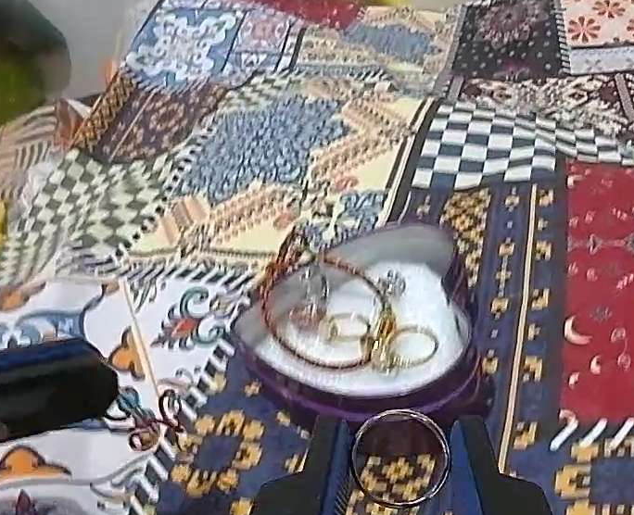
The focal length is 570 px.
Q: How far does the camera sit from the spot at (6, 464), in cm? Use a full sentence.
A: Seen from the camera, the spot at (6, 464) lies at a depth of 21.3 centimeters.
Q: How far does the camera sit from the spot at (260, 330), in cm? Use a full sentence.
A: Seen from the camera, the spot at (260, 330) lies at a depth of 23.0 centimeters.
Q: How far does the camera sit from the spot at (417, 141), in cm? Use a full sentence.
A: Seen from the camera, the spot at (417, 141) lies at a depth of 35.9 centimeters.
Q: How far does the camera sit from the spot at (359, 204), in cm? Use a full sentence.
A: Seen from the camera, the spot at (359, 204) lies at a depth of 32.8 centimeters.
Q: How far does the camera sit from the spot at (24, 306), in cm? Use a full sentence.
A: Seen from the camera, the spot at (24, 306) lies at a depth of 30.4 centimeters.
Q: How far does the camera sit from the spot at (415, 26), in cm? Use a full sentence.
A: Seen from the camera, the spot at (415, 26) lies at a depth of 74.7 centimeters.
